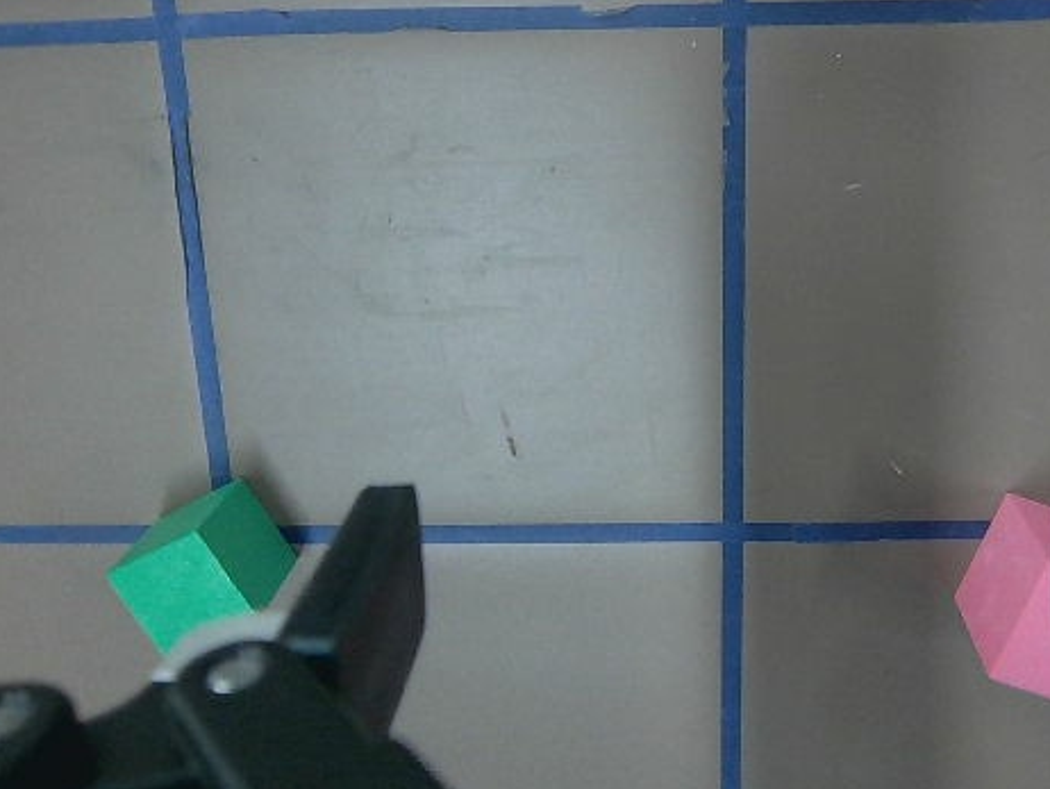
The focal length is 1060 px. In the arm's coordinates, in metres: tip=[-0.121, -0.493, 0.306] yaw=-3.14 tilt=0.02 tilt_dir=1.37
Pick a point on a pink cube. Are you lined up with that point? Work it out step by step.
Pink cube: pixel (1019, 596)
Going straight down, the gripper lands at: (706, 183)
Error right in the picture ≈ 0.129 m
Error up in the picture ≈ -0.167 m
Picture right, in the arm's axes = (cos(yaw), sin(yaw)) = (cos(-3.14), sin(-3.14)) = (-1.000, -0.002)
Picture up, in the arm's axes = (-sin(yaw), cos(yaw)) = (0.002, -1.000)
Move = error right · picture right + error up · picture up = 0.129 · (-1.000, -0.002) + (-0.167) · (0.002, -1.000) = (-0.129, 0.167) m
Goal = tip + move = (-0.121, -0.493) + (-0.129, 0.167) = (-0.250, -0.326) m
Length of the move = √((-0.129)² + 0.167²) = 0.211 m
Lined up (within 0.02 m)? 0.211 ≥ 0.02, so no
